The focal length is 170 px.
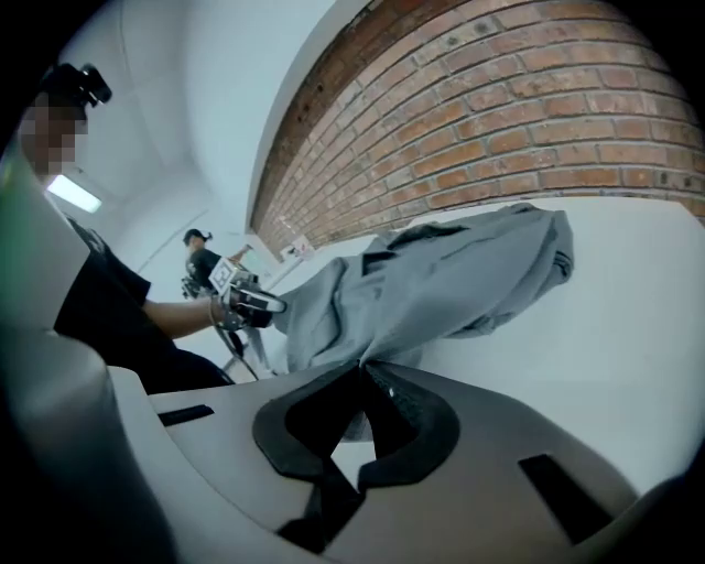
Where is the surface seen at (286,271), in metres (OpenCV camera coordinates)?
(-0.578, -0.081, 1.219)

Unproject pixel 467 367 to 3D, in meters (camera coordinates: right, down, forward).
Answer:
(0.108, 0.087, 0.141)

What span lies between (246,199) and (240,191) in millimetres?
94

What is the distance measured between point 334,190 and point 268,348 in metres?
0.747

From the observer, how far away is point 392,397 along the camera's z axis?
7.5 centimetres

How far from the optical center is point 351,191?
2.301ft

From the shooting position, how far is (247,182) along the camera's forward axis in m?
0.979

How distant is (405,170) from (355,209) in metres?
0.336

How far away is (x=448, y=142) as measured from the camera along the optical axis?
1.159 ft

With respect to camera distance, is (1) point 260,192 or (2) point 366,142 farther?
(1) point 260,192

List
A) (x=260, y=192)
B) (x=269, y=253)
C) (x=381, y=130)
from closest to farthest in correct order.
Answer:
(x=381, y=130)
(x=260, y=192)
(x=269, y=253)

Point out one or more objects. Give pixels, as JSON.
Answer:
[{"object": "garment", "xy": [441, 281]}]

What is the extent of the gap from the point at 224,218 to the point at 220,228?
0.568ft

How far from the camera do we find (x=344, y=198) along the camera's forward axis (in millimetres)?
765

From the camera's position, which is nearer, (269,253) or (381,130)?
(381,130)

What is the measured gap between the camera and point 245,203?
1303mm

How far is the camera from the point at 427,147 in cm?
39.7

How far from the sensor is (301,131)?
1.949ft
